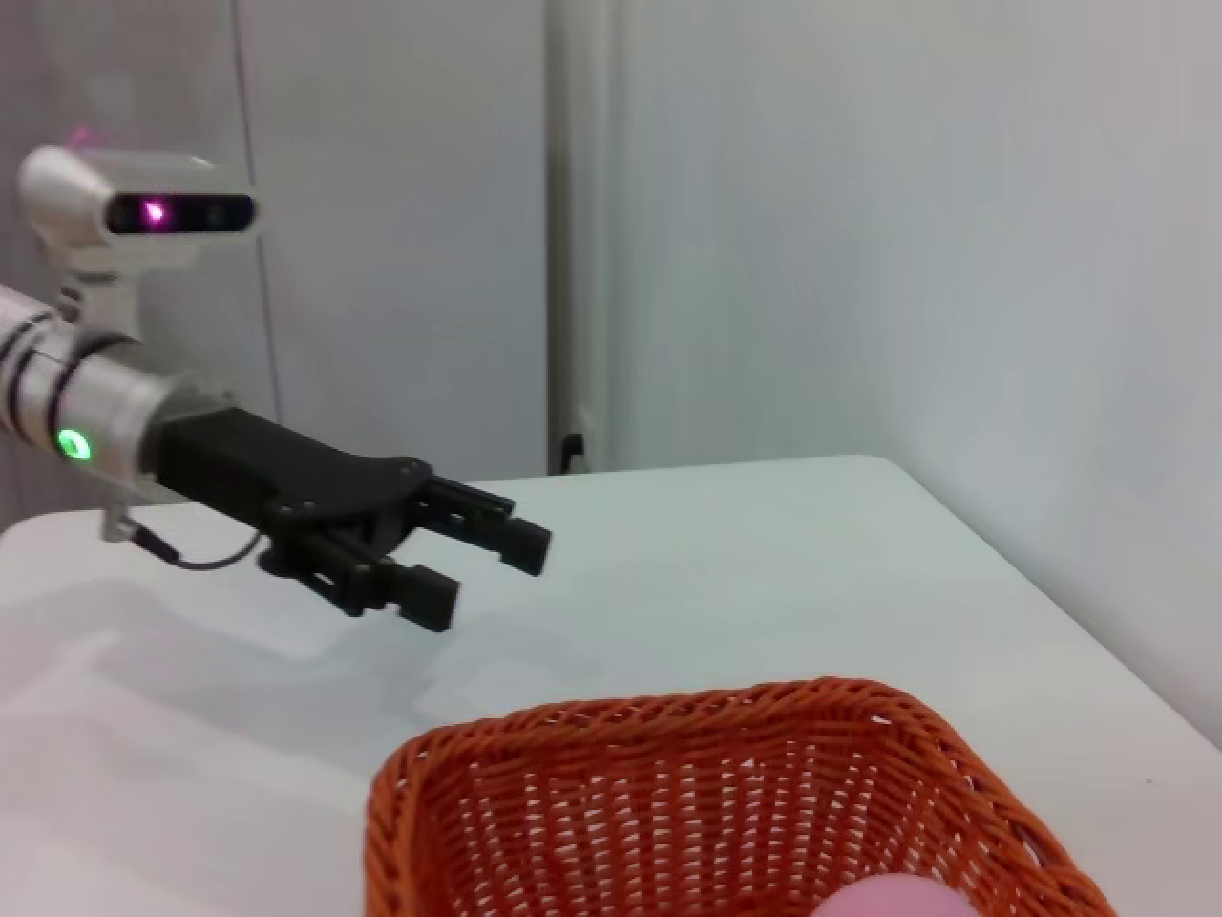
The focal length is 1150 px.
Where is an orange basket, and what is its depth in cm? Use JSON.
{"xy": [753, 801], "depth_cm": 43.5}
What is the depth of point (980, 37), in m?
0.722
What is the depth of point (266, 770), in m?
0.539
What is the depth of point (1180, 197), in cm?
57.4
